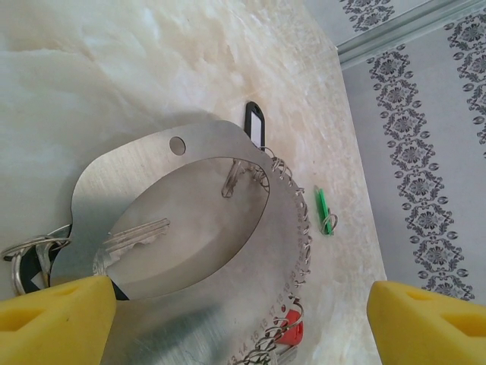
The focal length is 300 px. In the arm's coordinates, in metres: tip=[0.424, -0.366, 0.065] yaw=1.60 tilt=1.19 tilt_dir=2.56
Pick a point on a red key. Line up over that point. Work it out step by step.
Red key: at (292, 338)
Where the gripper would land: (142, 297)
Gap right in the image ≈ 0.103 m
Gap up in the image ≈ -0.018 m
Image right, in the arm's axes = (cos(yaw), sin(yaw)) = (cos(1.60), sin(1.60)) = (-0.029, 1.000)
Image up, in the arm's axes = (-sin(yaw), cos(yaw)) = (-1.000, -0.029)
Move = gap right × image right + gap up × image up = 0.103 × (-0.029, 1.000) + (-0.018) × (-1.000, -0.029) = (0.015, 0.104) m
Goal = tip + move = (0.424, -0.366) + (0.015, 0.104) = (0.439, -0.262) m
Length of the move = √(0.015² + 0.104²) = 0.105 m
Lined up before the move (within 0.02 m)? 0.105 ≥ 0.02, so no
